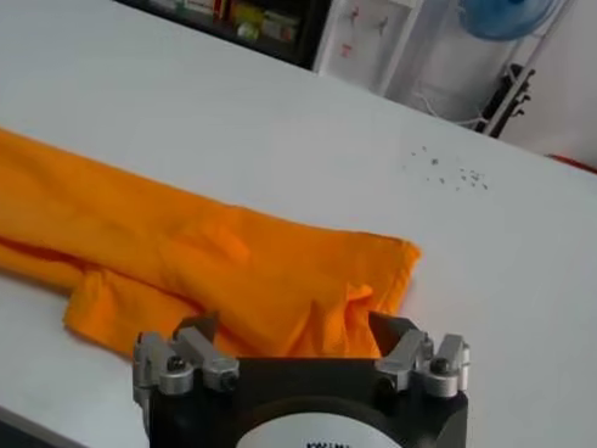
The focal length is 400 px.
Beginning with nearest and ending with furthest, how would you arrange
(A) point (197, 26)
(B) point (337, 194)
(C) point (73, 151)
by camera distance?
1. (C) point (73, 151)
2. (B) point (337, 194)
3. (A) point (197, 26)

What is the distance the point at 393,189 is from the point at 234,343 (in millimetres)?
270

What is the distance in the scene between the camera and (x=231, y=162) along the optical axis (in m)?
0.414

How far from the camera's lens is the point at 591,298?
0.406m

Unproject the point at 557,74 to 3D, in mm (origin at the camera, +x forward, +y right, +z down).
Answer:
(1727, 1086, -625)

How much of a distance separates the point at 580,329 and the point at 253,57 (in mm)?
554

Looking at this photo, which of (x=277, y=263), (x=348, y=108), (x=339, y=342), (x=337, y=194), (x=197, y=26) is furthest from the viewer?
(x=197, y=26)

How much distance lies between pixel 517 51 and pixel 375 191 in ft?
5.301

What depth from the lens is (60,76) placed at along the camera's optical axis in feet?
1.479

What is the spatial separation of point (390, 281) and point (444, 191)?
19.3 cm

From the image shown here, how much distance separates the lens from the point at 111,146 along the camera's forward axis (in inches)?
15.03

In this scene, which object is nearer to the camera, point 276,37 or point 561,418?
point 561,418

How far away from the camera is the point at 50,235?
11.10 inches

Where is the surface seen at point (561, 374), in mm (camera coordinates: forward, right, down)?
(325, 208, 119)

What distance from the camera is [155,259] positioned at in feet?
0.944

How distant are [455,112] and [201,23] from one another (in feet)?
3.989

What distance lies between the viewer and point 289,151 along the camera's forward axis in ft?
1.508

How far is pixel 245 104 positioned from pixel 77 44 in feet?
0.807

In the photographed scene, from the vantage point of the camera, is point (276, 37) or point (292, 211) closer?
point (292, 211)

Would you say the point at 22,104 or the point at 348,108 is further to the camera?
the point at 348,108

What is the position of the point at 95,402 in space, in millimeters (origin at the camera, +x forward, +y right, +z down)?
(218, -115, 101)

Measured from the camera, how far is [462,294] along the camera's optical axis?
1.187ft

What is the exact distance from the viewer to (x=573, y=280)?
0.421 m
